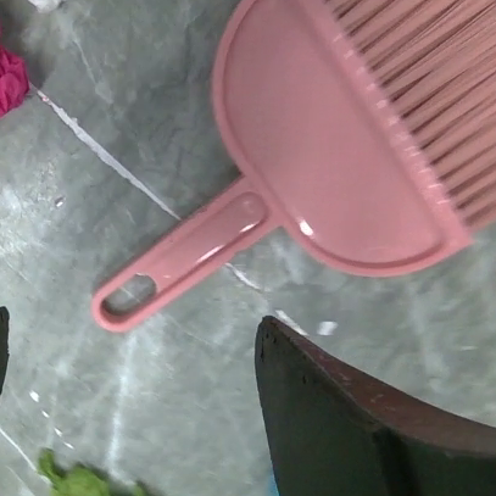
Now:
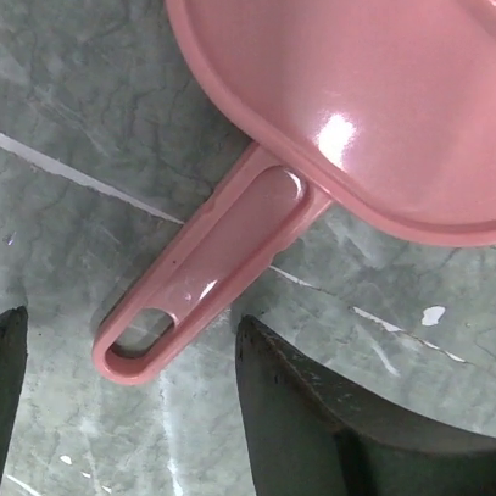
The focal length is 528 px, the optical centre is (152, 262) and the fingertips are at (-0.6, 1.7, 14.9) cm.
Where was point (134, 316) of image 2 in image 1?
[128, 280]
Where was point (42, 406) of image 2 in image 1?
[33, 342]
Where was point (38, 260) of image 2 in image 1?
[73, 222]
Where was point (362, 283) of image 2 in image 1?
[286, 292]
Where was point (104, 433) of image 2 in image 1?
[73, 377]
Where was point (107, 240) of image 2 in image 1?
[127, 220]
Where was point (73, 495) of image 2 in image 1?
[28, 433]
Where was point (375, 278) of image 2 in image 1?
[295, 290]
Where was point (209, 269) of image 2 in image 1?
[189, 256]
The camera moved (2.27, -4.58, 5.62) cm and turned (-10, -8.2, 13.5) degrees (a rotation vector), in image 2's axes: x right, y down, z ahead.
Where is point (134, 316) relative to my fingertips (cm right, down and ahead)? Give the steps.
In image 1: (128, 280)
Lens distortion: small
With the camera's turn undone = (128, 280) rotated by (10, 8.2, -13.5) degrees = (197, 184)
Parallax in y = 184 - 316 = -132 px
Pixels from centre = 184 - 262 = -78 px
Depth = (focal length * move down - pixels from centre * move ahead) / parallax = (528 * (-4.58) - (-78) * 5.62) / (-132) = (-2418.24 - (-438.36)) / (-132) = -1979.88 / (-132) = 15.0 cm
Right of the camera = (x - centre x) * depth / focal length = (134 - 152) * 15.0 / 528 = -0.5 cm
Down from the camera = (y - centre y) * depth / focal length = (316 - 262) * 15.0 / 528 = 1.5 cm
From the fingertips = (right, down, depth) - fingertips = (-0.5, 1.5, 15.0) - (-0.6, 1.7, 14.9) = (0.1, -0.2, 0.1) cm
Between the fingers? yes
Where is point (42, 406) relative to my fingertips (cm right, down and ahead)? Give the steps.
In image 1: (33, 342)
Lens distortion: small
With the camera's turn undone = (33, 342) rotated by (10, 8.2, -13.5) degrees = (122, 265)
Parallax in y = 265 - 406 = -141 px
Pixels from centre = 265 - 262 = 3 px
Depth = (focal length * move down - pixels from centre * move ahead) / parallax = (528 * (-4.58) - 3 * 5.62) / (-141) = (-2418.24 - 16.86) / (-141) = -2435.1 / (-141) = 17.3 cm
Right of the camera = (x - centre x) * depth / focal length = (42 - 152) * 17.3 / 528 = -3.6 cm
Down from the camera = (y - centre y) * depth / focal length = (406 - 262) * 17.3 / 528 = 4.7 cm
From the fingertips = (right, down, depth) - fingertips = (-3.6, 4.7, 17.3) - (-0.6, 1.7, 14.9) = (-3.0, 3.0, 2.4) cm
Between the fingers? no
